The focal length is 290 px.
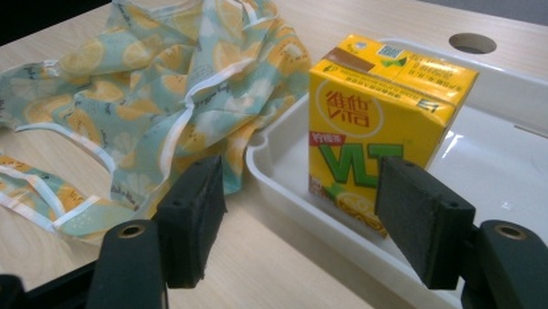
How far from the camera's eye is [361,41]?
0.473 ft

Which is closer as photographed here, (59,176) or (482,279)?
(482,279)

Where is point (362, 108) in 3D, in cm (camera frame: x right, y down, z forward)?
(4.0, -2.1, 12.9)

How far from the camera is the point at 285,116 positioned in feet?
0.722

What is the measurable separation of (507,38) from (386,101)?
0.337 metres

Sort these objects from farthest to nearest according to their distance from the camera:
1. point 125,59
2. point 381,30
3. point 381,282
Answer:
point 381,30
point 125,59
point 381,282

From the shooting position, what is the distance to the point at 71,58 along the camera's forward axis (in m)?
0.309

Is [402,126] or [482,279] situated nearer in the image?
[482,279]

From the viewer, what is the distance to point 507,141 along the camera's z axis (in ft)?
0.764

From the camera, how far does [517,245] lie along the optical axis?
0.060 m

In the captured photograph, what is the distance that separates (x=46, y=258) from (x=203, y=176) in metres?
0.199

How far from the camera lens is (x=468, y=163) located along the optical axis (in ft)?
0.732

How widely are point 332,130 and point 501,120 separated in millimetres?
193

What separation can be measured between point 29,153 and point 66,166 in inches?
2.00

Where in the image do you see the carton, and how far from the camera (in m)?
(377,122), 0.130 m

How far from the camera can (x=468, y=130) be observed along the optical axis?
0.244 metres

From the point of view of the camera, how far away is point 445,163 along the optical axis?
0.225 metres

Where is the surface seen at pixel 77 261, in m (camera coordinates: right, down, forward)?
(-0.140, 0.076, 0.201)
